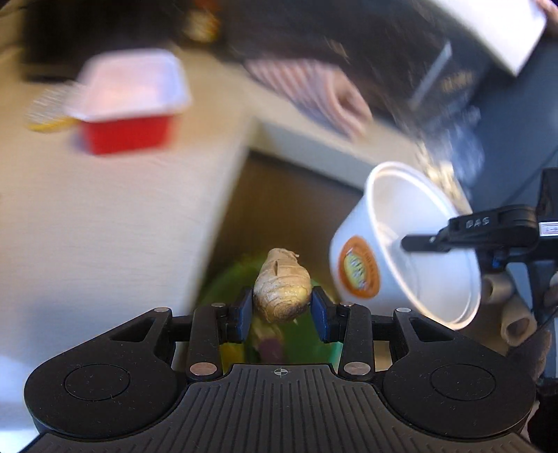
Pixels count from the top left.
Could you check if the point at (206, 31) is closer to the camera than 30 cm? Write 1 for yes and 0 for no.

0

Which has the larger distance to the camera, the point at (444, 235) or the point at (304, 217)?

The point at (304, 217)

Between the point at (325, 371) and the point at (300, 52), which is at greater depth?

The point at (300, 52)

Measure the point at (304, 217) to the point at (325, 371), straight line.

43.9 cm

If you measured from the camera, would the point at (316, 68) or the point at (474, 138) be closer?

The point at (316, 68)

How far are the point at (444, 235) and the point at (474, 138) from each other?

39.2 cm

